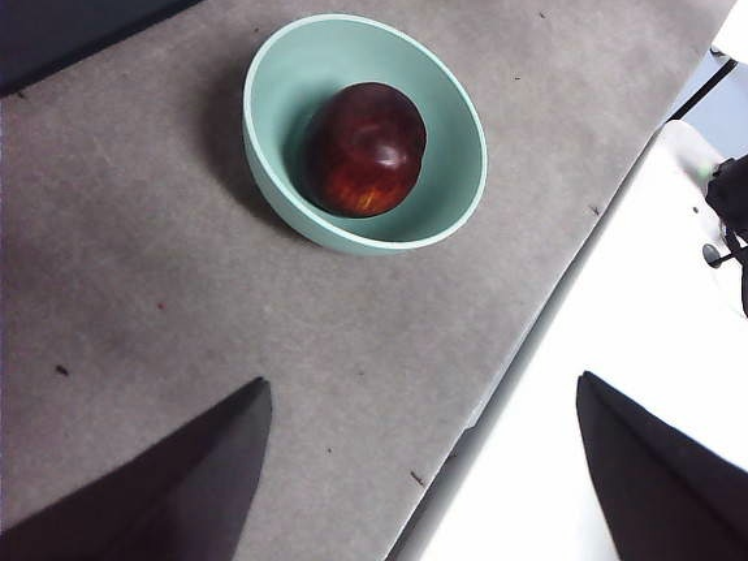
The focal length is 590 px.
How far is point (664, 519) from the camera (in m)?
0.086
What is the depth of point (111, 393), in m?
0.235
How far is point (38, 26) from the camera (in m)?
0.267
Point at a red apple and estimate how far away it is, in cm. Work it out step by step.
Position in the image: (366, 137)
Opposite edges: (352, 217), (375, 83)
Size in the image = sqrt((375 - 352)^2 + (217 - 83)^2) = 136 px
True size: about 6.4 cm
Depth = focal length * true size / size in the image = 590 * 6.4 / 136 = 27.8 cm
